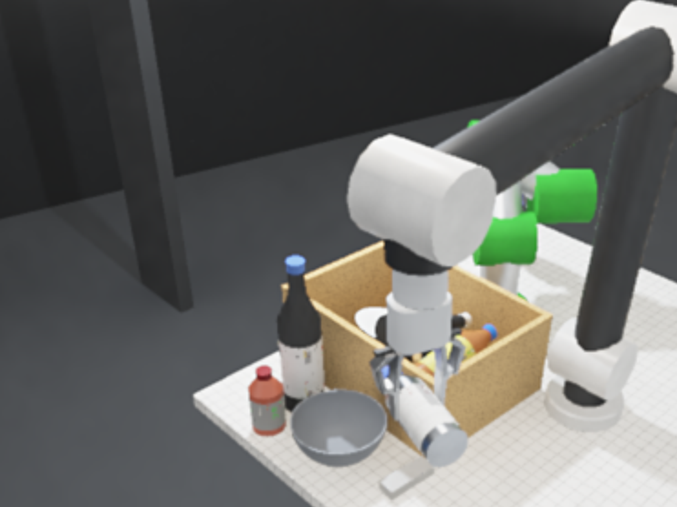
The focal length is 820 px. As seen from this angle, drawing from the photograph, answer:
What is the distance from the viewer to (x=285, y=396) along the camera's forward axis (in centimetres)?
146.7

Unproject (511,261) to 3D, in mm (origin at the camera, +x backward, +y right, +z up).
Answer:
(-1613, 347, -17)

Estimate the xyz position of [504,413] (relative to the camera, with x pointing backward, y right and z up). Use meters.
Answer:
(-1.453, 0.304, -0.291)

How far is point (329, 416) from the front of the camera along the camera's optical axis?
1.426m

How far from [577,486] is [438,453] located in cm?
46.4

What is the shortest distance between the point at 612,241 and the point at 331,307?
23.07 inches

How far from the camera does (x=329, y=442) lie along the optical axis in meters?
1.398

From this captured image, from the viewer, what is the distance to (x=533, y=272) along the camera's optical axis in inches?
74.19

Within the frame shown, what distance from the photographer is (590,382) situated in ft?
4.457

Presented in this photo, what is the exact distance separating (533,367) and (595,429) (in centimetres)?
15.6

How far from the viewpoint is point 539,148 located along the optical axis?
940 mm

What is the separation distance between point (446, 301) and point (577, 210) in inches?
30.49

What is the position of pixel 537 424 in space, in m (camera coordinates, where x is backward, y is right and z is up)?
(-1.427, 0.359, -0.307)

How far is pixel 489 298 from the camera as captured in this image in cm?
152.7

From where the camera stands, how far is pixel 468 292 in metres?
1.570

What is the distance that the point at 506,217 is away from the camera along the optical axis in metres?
1.607
